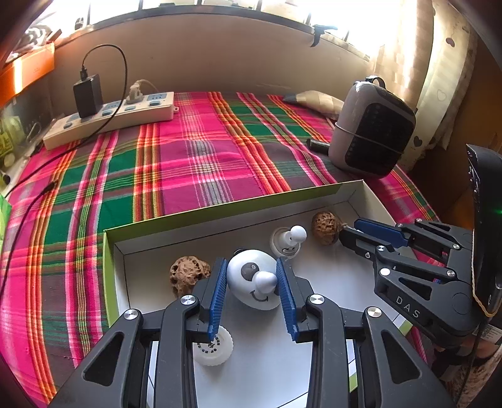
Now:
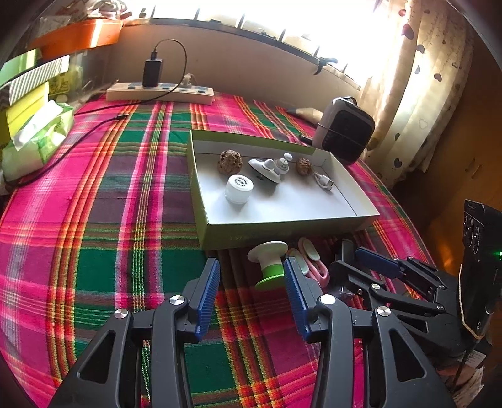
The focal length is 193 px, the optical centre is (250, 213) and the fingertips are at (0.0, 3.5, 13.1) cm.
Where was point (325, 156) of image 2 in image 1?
[354, 188]
